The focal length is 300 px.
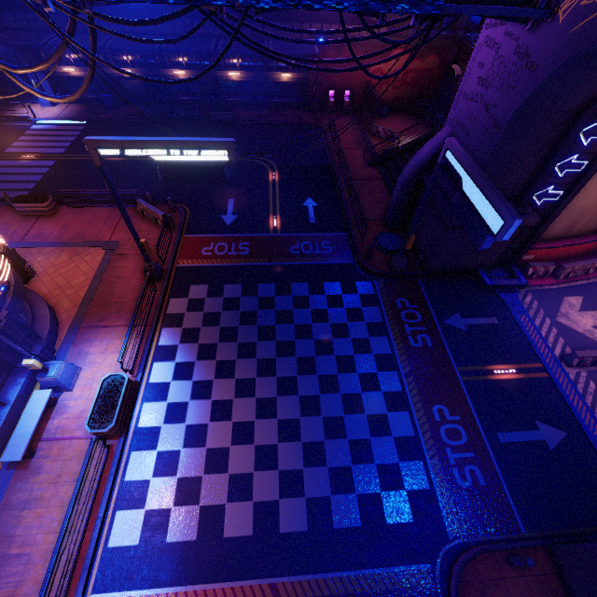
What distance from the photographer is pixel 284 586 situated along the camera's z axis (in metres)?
9.13

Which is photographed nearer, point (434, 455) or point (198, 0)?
point (198, 0)

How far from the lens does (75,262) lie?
16.7 meters

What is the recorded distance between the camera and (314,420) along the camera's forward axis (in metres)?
12.2

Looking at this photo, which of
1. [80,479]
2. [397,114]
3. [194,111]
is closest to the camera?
[80,479]

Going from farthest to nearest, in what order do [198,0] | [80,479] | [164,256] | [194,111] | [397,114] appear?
[397,114]
[194,111]
[164,256]
[80,479]
[198,0]

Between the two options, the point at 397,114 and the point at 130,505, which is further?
the point at 397,114

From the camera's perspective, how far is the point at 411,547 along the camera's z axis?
983cm

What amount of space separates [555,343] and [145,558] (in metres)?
19.4

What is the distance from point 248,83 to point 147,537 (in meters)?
35.8

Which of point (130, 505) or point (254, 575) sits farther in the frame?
point (130, 505)

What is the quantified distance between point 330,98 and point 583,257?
2587 cm

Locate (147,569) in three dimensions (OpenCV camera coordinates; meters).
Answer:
(-4.66, 8.39, 9.24)

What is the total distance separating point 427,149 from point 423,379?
1189 centimetres

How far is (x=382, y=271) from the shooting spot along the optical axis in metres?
17.2

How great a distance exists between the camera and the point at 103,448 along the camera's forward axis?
11078mm

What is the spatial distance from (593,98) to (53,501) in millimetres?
23551

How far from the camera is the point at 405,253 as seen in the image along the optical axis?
16.7 m

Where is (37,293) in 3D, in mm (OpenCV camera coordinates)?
(-12665, -249, 14500)

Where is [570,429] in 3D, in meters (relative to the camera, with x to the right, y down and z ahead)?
(11.26, 5.43, 12.36)

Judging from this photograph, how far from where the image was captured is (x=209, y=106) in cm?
3075

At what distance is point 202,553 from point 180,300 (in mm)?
10549

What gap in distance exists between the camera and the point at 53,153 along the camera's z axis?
2423 cm
